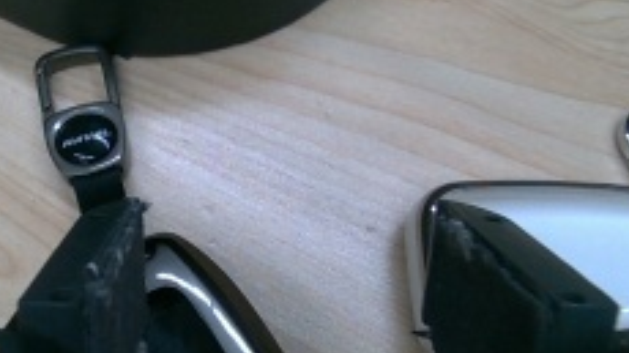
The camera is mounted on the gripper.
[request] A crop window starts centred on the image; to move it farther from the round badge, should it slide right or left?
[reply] Right
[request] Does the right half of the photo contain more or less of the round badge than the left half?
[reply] Less
